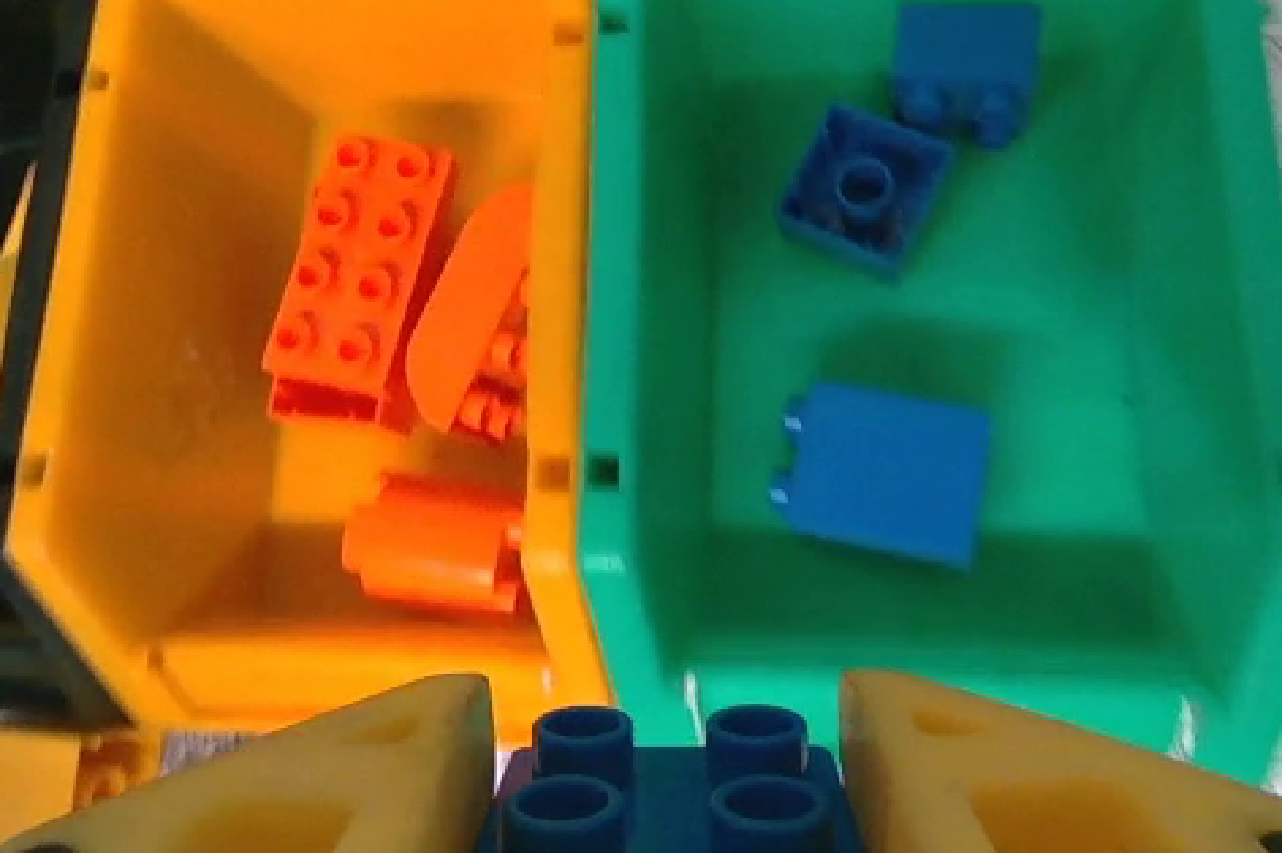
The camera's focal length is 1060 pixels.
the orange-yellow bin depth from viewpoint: 10 inches
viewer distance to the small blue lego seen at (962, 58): 9 inches
